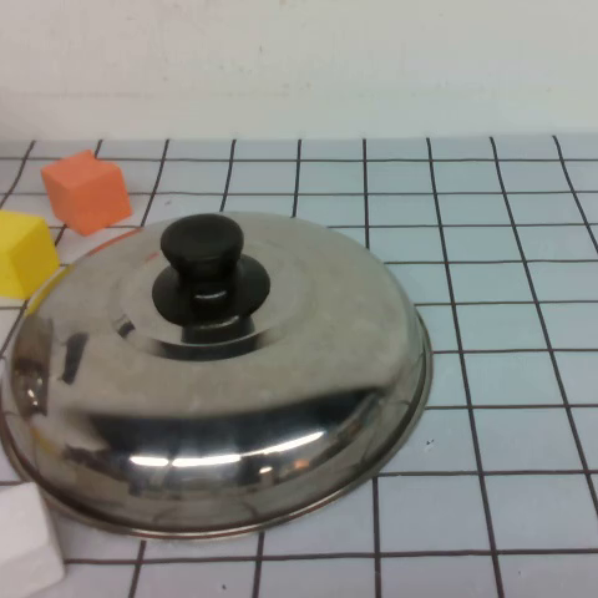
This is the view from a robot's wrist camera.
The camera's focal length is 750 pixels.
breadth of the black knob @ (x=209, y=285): 48 millimeters
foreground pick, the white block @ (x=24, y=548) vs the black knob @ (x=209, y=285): the white block
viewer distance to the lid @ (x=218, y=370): 332 millimeters
